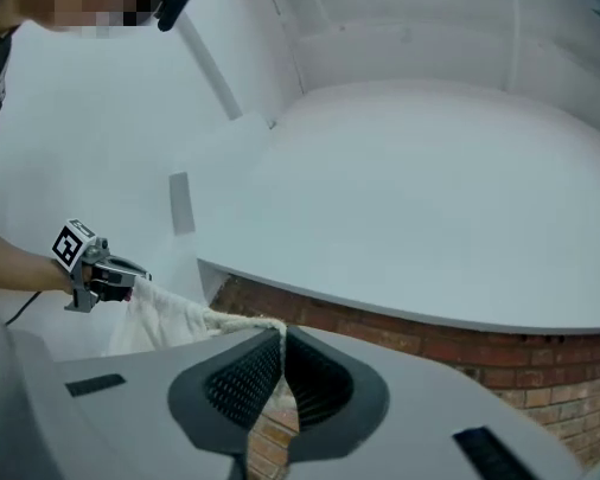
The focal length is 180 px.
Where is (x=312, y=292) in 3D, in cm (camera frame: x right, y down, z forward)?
(3.1, 12.6, 42.5)

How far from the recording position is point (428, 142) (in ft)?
1.886

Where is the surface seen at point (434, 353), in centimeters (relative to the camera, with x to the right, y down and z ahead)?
(35.2, 29.2, 36.2)

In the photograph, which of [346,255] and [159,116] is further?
[159,116]

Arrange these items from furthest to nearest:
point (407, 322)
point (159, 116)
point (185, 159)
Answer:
point (185, 159)
point (159, 116)
point (407, 322)

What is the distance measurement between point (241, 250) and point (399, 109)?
41.09 inches

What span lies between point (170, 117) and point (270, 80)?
30.92 inches

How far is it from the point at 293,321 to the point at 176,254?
471mm

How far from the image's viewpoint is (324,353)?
0.073 metres

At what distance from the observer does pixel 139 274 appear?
25.2 cm

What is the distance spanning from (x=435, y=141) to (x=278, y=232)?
70.9 cm

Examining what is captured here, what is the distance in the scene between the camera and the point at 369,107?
0.862 meters

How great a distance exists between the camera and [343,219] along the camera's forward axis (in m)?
0.500

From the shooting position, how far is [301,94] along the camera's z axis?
1.296 meters

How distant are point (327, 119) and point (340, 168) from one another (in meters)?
0.503

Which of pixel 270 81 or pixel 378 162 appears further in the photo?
pixel 270 81

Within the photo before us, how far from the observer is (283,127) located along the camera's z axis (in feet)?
3.264

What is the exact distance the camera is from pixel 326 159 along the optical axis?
2.239 ft

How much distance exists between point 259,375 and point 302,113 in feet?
4.409

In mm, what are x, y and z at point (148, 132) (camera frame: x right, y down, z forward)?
(-557, -407, 476)

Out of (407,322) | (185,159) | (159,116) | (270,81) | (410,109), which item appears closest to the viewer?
(407,322)

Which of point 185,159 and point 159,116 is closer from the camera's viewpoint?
point 159,116

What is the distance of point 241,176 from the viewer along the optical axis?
2.585 ft
